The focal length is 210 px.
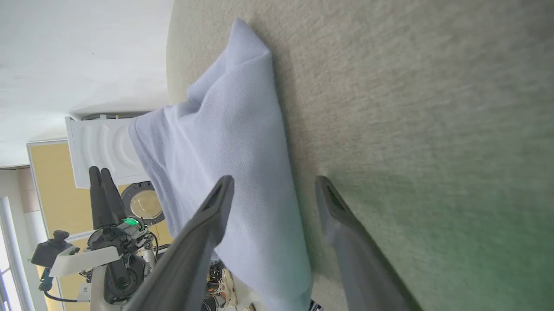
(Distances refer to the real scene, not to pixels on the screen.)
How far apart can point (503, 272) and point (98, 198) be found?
0.398 meters

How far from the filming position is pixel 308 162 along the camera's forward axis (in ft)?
0.426

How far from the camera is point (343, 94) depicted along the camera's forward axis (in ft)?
0.326

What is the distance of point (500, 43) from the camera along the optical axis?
0.180ft

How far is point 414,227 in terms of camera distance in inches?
3.40

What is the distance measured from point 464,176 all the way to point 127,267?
0.366 m

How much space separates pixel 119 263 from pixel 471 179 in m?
0.362

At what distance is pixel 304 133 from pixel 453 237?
0.083m

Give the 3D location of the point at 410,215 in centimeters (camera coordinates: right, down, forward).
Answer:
(5.5, 2.5, 8.7)

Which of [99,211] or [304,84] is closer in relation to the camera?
[304,84]

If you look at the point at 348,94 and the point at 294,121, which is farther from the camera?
the point at 294,121

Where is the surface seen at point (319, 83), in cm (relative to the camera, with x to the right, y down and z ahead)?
(2.2, -3.7, 11.0)

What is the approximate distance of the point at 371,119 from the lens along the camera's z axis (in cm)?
9.1

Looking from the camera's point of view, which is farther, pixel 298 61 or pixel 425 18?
pixel 298 61

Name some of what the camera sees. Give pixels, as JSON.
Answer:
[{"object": "white ribbed panel", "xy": [100, 147]}, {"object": "yellowish wall", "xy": [56, 182]}]

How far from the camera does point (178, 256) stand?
0.215 ft

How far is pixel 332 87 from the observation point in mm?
104

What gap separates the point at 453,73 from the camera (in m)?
0.065
